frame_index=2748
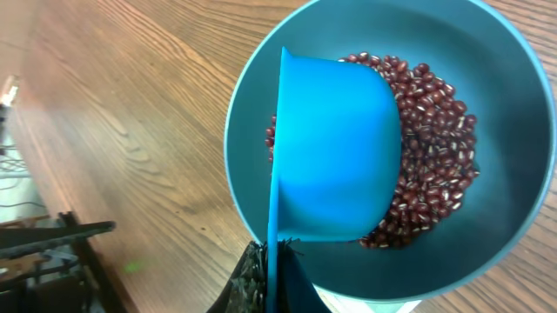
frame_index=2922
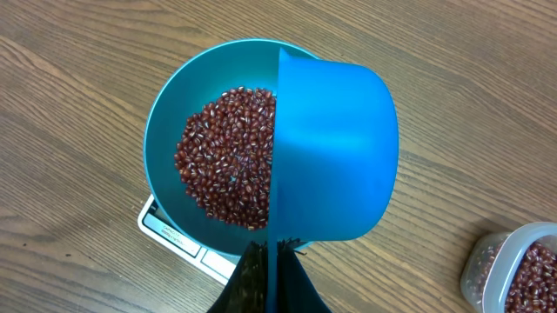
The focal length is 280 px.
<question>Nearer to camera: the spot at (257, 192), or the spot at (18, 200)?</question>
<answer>the spot at (257, 192)</answer>
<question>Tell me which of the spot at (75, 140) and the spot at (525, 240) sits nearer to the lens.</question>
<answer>the spot at (525, 240)</answer>
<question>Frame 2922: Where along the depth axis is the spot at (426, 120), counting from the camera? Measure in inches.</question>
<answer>12.5in</answer>
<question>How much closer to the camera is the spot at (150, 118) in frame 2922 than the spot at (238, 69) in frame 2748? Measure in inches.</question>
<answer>4.2in</answer>
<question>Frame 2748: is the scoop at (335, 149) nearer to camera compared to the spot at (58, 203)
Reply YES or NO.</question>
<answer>YES</answer>
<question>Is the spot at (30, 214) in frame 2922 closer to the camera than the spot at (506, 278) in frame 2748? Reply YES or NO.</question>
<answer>NO</answer>
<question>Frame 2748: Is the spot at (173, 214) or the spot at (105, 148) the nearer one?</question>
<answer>the spot at (173, 214)</answer>
